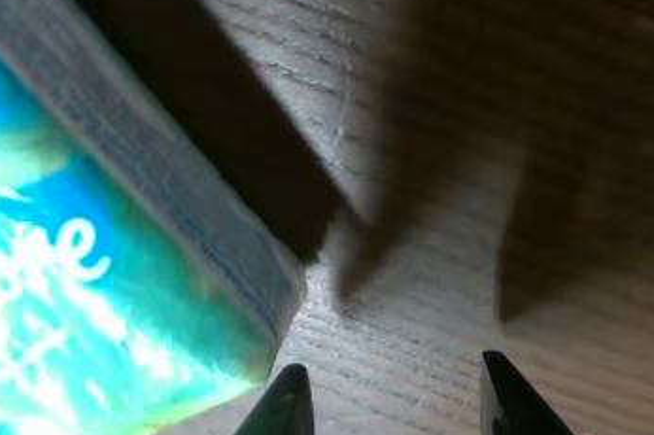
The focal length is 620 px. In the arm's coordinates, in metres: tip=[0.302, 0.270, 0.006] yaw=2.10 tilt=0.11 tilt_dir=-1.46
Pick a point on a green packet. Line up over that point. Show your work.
Green packet: at (27, 246)
Spot straight below the gripper: (389, 345)
Gap right in the picture ≈ -0.040 m
Gap up in the picture ≈ 0.034 m
Picture right, in the arm's axes = (cos(yaw), sin(yaw)) = (cos(2.10), sin(2.10)) = (-0.505, 0.863)
Picture up, in the arm's axes = (-sin(yaw), cos(yaw)) = (-0.863, -0.505)
Move = gap right · picture right + gap up · picture up = -0.040 · (-0.505, 0.863) + 0.034 · (-0.863, -0.505) = (-0.009, -0.052) m
Goal = tip + move = (0.302, 0.270) + (-0.009, -0.052) = (0.293, 0.218) m
Distance to move = √((-0.009)² + (-0.052)²) = 0.053 m
Lined up to begin with (within 0.02 m)? 0.053 ≥ 0.02, so no
